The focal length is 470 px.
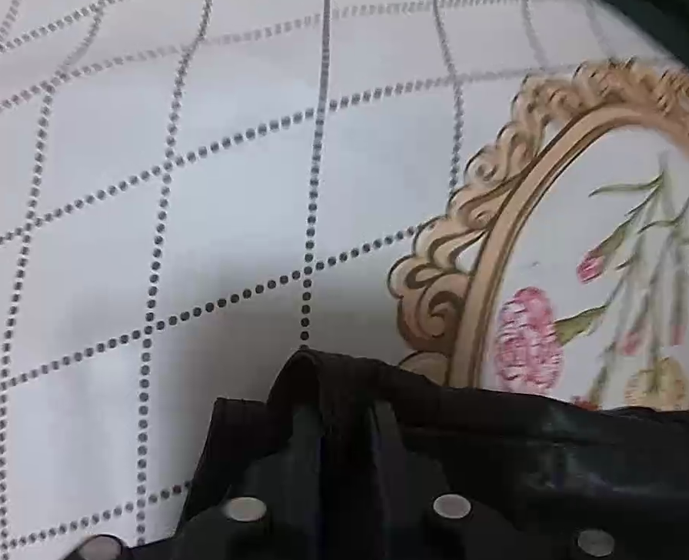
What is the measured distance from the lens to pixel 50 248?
5.81 inches

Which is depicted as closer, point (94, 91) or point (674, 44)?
point (94, 91)

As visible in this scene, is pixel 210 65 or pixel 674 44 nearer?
pixel 210 65

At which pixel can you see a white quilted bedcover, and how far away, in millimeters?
(177, 118), 167 millimeters

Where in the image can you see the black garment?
(676, 463)

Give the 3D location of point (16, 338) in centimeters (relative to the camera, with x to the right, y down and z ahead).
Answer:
(-11.8, 2.1, 13.8)

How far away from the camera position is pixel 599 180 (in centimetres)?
20.6

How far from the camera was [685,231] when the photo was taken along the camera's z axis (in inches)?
8.50

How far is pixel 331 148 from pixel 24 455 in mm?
163

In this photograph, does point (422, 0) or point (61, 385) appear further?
point (422, 0)

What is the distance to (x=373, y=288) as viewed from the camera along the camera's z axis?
168mm

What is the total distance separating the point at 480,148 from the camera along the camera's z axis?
189 millimetres

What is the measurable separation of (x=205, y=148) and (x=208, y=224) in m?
0.030

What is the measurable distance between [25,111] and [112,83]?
0.135 ft

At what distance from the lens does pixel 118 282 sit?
151 mm

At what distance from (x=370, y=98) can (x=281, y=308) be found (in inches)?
3.69

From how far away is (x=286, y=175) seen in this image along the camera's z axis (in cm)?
17.0

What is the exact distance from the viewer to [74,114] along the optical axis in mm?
160

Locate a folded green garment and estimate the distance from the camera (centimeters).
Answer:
[676, 25], 23.1 centimeters

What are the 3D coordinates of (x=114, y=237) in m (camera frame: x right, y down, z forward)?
(-0.082, -0.016, 0.153)
